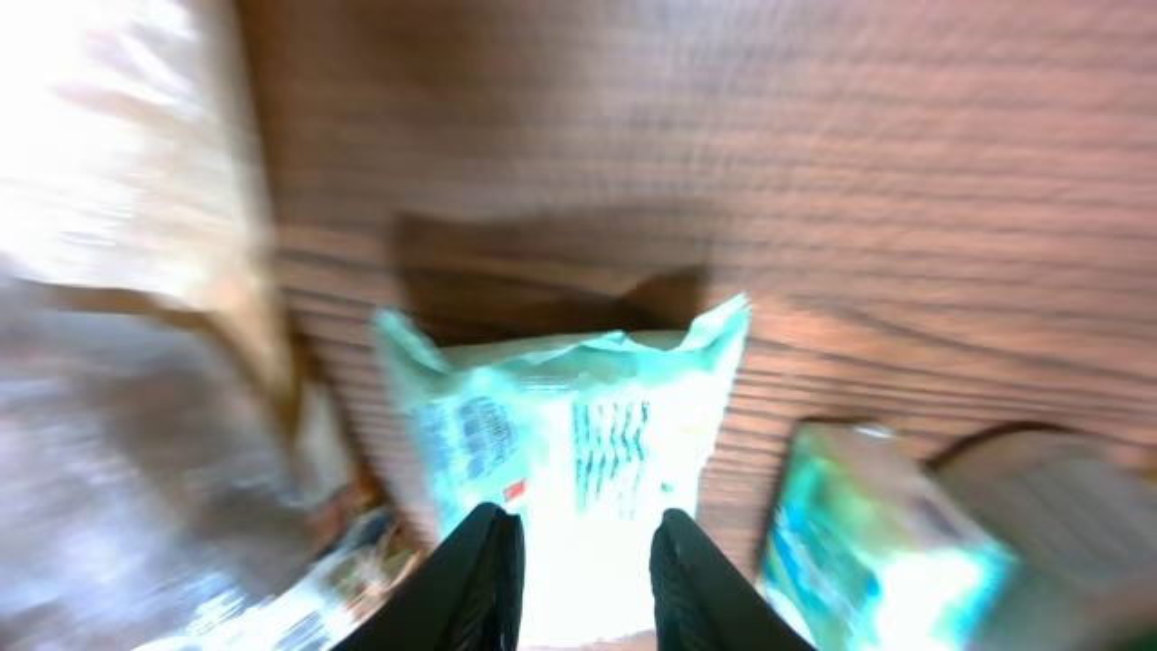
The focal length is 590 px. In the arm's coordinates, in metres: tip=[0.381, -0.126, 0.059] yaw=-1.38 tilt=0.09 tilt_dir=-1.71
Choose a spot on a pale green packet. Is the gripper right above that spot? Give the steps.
Pale green packet: at (564, 424)
Where the gripper would land: (562, 413)
Error right in the picture ~ 0.000 m
Error up in the picture ~ -0.003 m
Picture right, in the arm's axes = (cos(yaw), sin(yaw)) = (cos(-1.38), sin(-1.38)) = (0.190, -0.982)
Picture up, in the arm's axes = (-sin(yaw), cos(yaw)) = (0.982, 0.190)
Move = error right * picture right + error up * picture up = 0.000 * (0.190, -0.982) + (-0.003) * (0.982, 0.190) = (-0.003, -0.001) m
Target = tip + move = (0.381, -0.126) + (-0.003, -0.001) = (0.378, -0.127) m
Distance to move = sqrt((-0.003)**2 + (-0.001)**2) = 0.003 m
Lined up (within 0.02 m)? 0.003 < 0.02, so yes
